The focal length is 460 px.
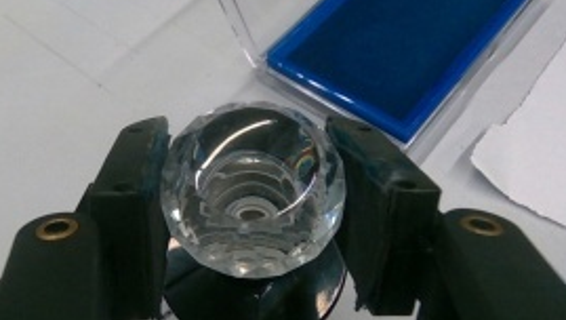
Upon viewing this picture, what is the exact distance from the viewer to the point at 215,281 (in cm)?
11.0

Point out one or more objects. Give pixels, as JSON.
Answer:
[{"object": "clear faceted knob", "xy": [253, 190]}]

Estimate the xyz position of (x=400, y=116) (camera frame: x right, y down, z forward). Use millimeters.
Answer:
(52, -19, 214)

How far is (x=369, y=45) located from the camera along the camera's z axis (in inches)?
9.40

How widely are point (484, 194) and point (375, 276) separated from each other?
14.0 cm

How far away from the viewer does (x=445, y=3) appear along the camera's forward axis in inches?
9.93

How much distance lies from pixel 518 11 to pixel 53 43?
25.9 centimetres

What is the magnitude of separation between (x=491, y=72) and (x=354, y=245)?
18.2cm

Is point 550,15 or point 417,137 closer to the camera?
point 417,137

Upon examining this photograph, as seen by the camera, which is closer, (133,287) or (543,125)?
(133,287)

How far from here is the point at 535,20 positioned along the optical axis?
0.865ft

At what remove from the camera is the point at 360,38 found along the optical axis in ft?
0.791

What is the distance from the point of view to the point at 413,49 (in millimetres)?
236

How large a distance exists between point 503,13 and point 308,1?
4.03 inches

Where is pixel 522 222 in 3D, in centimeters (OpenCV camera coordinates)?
(9.9, 2.6, 20.3)

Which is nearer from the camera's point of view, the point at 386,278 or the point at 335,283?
the point at 386,278

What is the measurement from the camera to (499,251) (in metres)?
0.075

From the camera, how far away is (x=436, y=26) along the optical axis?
0.244 m
